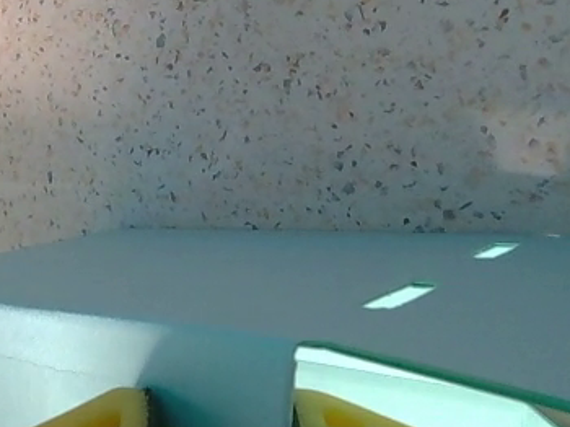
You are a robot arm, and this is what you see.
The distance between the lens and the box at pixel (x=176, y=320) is 9.1 cm.
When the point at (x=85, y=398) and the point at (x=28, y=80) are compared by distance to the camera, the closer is the point at (x=85, y=398).
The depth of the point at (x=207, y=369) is 8.6 cm.
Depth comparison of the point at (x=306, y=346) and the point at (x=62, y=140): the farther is the point at (x=62, y=140).
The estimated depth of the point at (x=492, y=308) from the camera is 10.2 cm.
